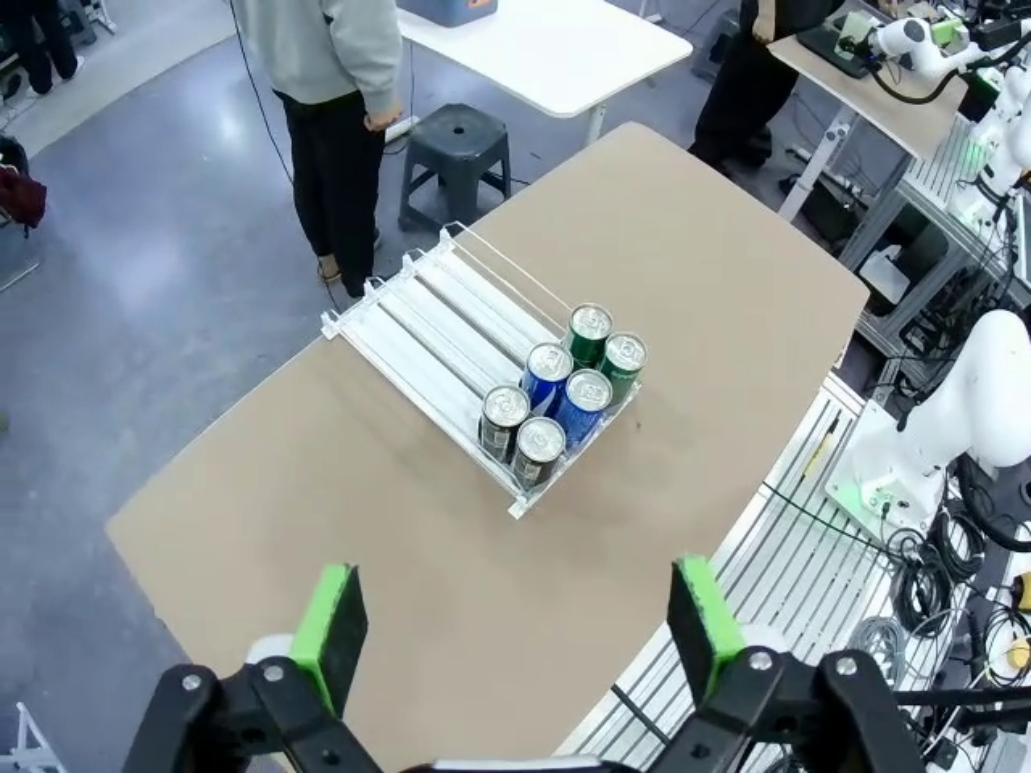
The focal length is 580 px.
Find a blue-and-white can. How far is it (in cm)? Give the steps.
Position in the image: (550, 363)
Endpoints: (524, 370), (564, 386)
Apparent size = √((564 − 524)² + (386 − 370)²) = 43 px
True size ≈ 4.8 cm
Depth = focal length × true size / apparent size = 580 × 4.8 / 43 = 64.7 cm
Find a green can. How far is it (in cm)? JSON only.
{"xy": [624, 361], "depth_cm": 65.2}
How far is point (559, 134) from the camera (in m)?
2.379
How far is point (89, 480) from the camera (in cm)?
145.1
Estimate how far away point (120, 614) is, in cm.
129.3
